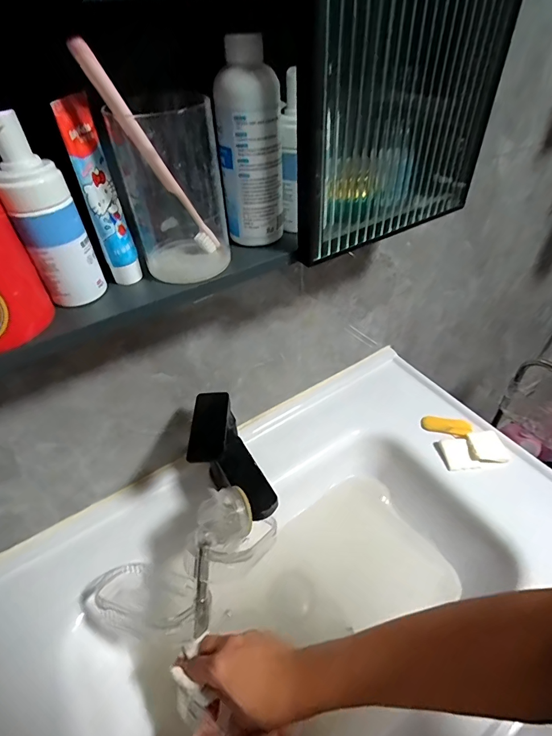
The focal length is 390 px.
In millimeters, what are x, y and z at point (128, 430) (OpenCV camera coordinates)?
(-197, 84, 517)

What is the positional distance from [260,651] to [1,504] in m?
0.348

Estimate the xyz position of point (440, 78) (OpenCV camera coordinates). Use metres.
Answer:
(0.152, -0.268, 0.357)

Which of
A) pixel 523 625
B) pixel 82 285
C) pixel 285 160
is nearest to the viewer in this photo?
pixel 523 625

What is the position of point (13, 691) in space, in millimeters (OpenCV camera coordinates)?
(-289, 357, 426)

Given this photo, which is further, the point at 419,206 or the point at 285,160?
the point at 419,206

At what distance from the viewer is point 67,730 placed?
40.8cm

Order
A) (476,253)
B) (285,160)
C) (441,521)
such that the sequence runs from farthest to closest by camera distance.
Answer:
(476,253) → (441,521) → (285,160)

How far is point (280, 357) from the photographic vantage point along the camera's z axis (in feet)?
1.994

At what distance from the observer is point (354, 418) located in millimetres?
659

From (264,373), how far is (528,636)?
430 millimetres

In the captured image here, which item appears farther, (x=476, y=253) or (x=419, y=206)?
(x=476, y=253)

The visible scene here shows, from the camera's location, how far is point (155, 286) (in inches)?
14.18

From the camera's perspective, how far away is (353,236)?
0.398 metres

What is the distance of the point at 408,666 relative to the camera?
0.304 m

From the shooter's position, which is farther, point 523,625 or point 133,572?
point 133,572

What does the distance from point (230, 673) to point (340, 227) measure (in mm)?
440

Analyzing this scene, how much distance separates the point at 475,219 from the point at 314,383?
1.348 ft

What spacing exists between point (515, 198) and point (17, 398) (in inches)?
34.23

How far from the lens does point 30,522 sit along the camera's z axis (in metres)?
0.507

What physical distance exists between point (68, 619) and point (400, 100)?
2.264 ft

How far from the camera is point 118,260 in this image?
332 millimetres

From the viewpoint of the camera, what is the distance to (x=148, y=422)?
526 mm
